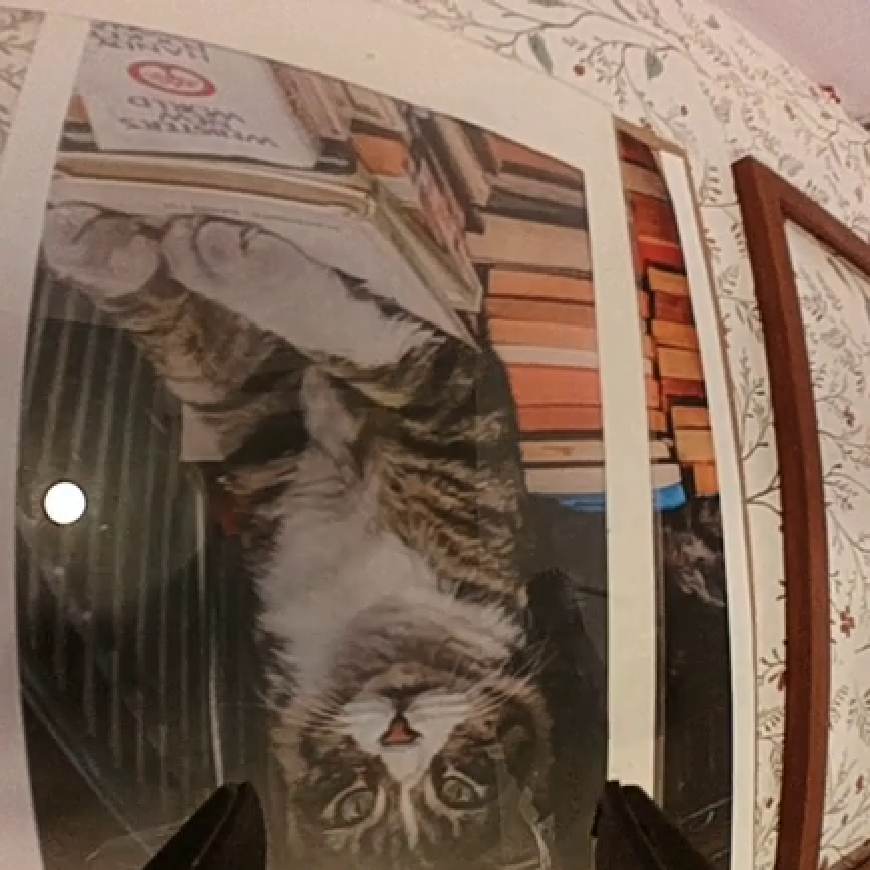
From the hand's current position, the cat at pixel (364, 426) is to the left.
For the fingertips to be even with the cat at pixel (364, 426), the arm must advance 125 millimeters.
